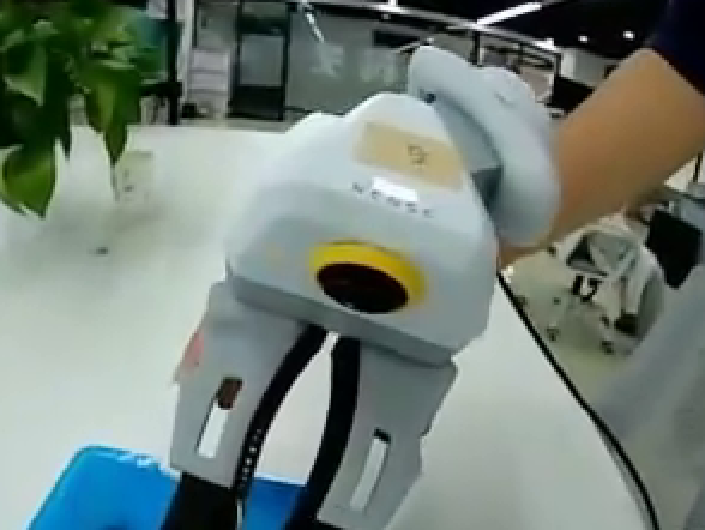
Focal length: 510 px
| point x=320, y=130 z distance from camera | 4.9 in |
| camera-to-point x=147, y=468 distance | 7.6 in |
| viewer distance to point x=351, y=411 | 6.3 in |
| front-most of point x=58, y=370, point x=492, y=10 | Point x=58, y=370 |
| depth of point x=145, y=241 | 22.7 in |
| point x=598, y=65 z distance from camera | 230.4 in |
| range point x=320, y=130 to point x=598, y=65 | 282.7 in |
